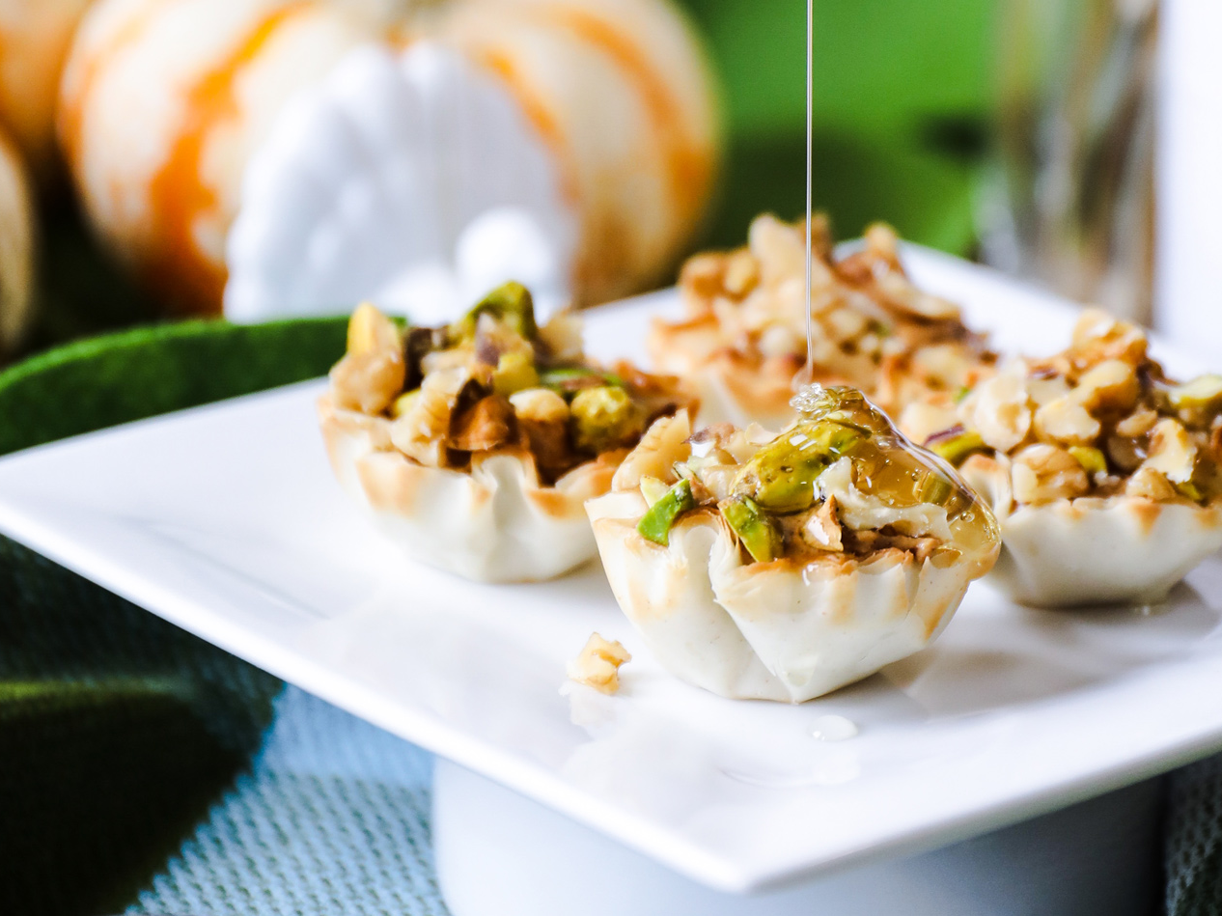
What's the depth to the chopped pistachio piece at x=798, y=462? 0.288 m
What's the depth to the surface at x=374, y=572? 0.323 m
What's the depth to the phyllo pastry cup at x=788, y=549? 0.287 m
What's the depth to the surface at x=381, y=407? 0.329 m
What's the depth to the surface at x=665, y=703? 0.291 m
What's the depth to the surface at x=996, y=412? 0.318 m
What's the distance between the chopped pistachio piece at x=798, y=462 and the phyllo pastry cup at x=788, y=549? 0.010 m
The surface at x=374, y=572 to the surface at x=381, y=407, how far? 0.021 m
